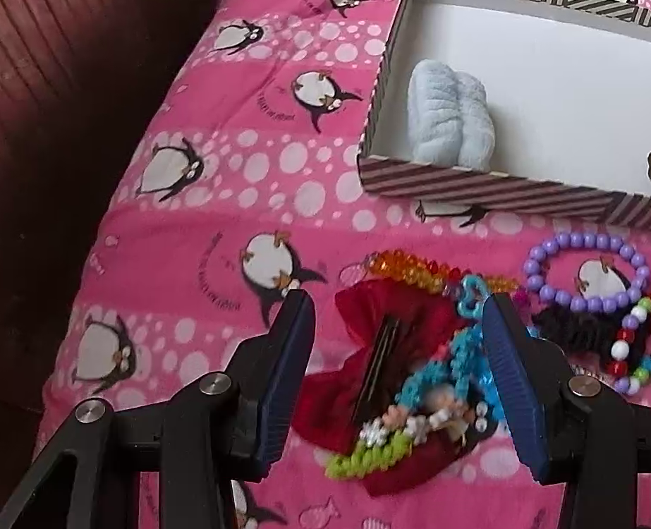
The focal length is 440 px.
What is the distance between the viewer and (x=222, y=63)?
1.057ft

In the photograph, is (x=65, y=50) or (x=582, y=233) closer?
(x=582, y=233)

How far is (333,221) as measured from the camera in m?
0.26

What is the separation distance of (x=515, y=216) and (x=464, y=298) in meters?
0.07

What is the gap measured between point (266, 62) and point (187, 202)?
0.14 meters

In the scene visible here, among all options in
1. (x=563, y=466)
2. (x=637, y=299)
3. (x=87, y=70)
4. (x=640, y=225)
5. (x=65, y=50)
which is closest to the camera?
(x=563, y=466)

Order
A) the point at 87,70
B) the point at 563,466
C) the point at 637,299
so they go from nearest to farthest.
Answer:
1. the point at 563,466
2. the point at 637,299
3. the point at 87,70

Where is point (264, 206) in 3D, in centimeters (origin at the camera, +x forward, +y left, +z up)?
(26.6, 3.8, 3.5)

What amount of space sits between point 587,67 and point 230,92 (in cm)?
29.2

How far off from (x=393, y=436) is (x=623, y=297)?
0.461 feet

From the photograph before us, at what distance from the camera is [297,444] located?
0.669ft

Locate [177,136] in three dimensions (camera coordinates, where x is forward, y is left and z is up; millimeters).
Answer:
(297, 111, 89)

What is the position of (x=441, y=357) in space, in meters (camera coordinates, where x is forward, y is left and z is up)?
(0.203, -0.055, -0.046)

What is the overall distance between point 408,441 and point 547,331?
8.8 cm

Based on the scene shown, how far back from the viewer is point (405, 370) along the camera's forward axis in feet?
0.67

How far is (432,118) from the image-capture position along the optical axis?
0.22 m

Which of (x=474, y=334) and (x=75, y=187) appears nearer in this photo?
(x=474, y=334)

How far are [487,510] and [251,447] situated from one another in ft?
0.52

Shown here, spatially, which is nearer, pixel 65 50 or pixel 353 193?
pixel 353 193

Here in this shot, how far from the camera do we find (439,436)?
0.613 feet

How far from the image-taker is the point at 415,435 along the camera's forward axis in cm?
18.0

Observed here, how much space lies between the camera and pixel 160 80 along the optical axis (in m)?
0.51

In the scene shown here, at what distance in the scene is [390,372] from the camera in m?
0.20
